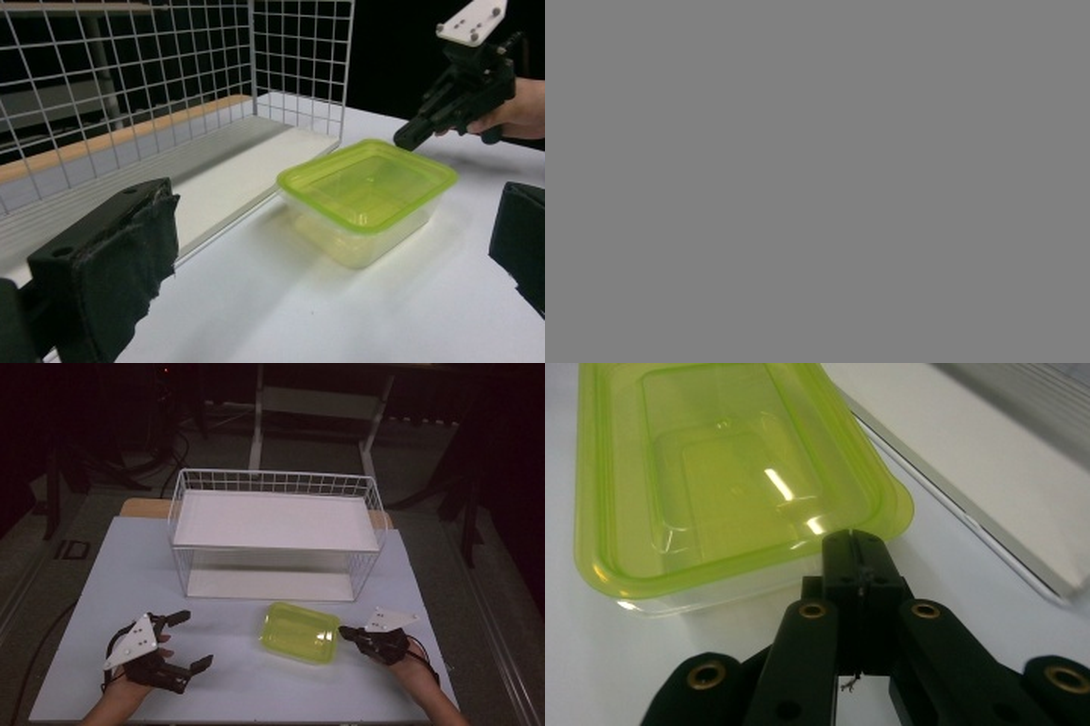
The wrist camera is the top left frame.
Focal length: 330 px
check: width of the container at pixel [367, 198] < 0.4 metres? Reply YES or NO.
YES.
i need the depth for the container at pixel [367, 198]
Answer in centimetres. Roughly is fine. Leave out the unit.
35
